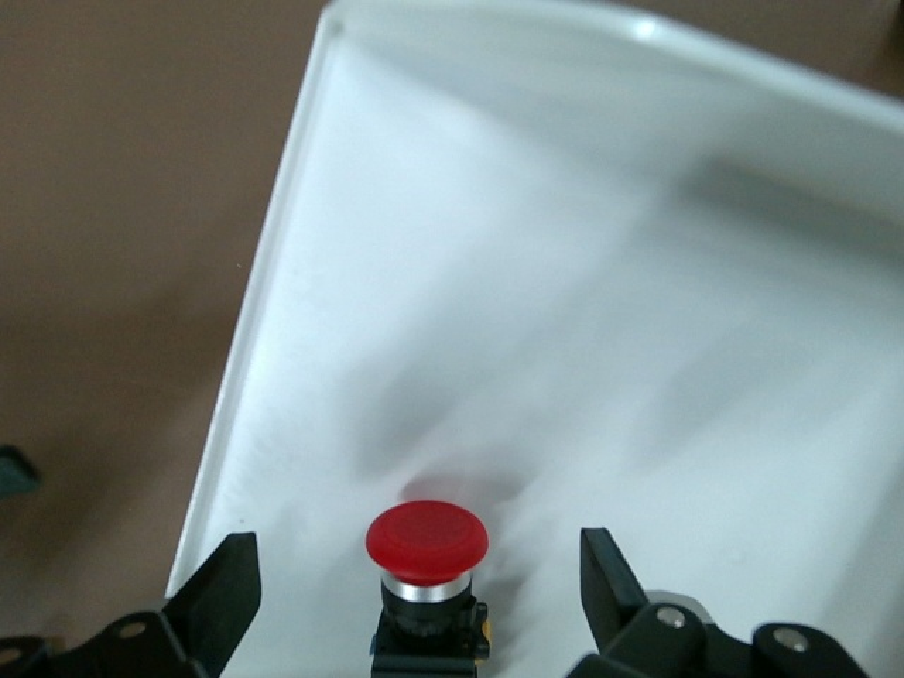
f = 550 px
### Give me the width of the red-capped button at (425, 543), please. (in cm) Roughly is fine. Answer in JSON.
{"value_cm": 4}

